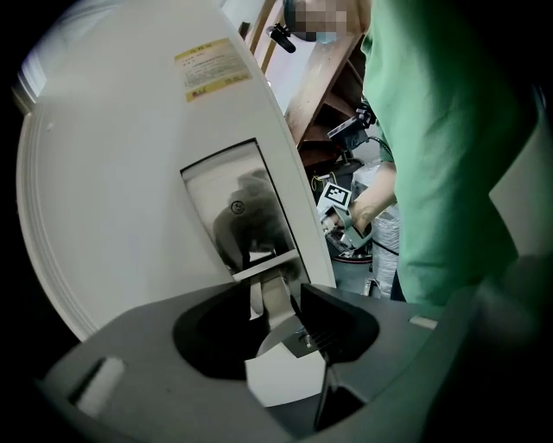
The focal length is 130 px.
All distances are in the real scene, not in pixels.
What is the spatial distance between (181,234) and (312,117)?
0.839 m

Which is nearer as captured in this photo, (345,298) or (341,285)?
(345,298)

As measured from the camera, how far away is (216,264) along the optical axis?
0.092 m

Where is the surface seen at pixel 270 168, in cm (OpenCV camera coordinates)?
(-0.4, -3.6, 8.9)

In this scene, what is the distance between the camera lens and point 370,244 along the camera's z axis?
113.7cm

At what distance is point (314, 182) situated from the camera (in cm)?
126.8

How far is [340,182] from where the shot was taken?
3.404ft

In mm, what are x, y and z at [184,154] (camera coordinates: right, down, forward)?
(-67, -48, 79)

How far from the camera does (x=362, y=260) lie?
116.0 cm

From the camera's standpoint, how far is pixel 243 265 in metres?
0.094

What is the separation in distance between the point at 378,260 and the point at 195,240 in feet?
3.218

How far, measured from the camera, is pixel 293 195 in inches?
3.70

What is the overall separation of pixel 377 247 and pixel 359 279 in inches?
20.66

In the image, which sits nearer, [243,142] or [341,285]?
[243,142]

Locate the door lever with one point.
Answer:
(276,294)

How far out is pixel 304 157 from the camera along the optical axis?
1.147m

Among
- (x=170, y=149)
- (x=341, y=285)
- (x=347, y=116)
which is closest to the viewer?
(x=170, y=149)

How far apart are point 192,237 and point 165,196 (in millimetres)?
37
